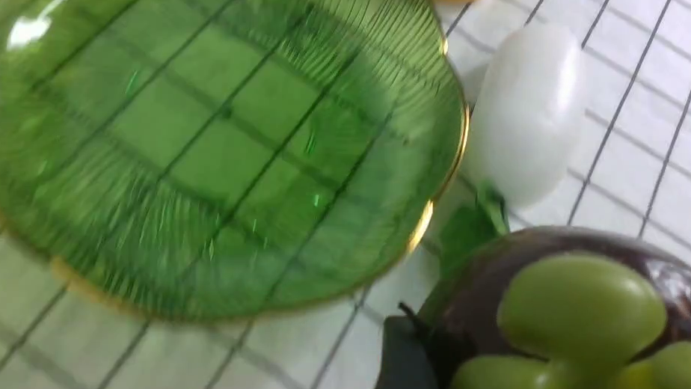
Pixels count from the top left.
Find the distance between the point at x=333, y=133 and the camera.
about 39.6 cm
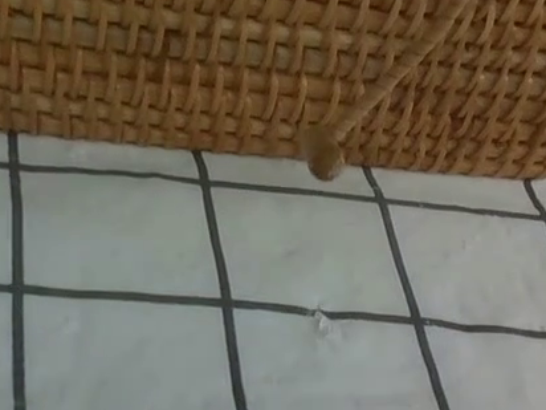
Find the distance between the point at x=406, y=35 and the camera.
about 28.8 cm
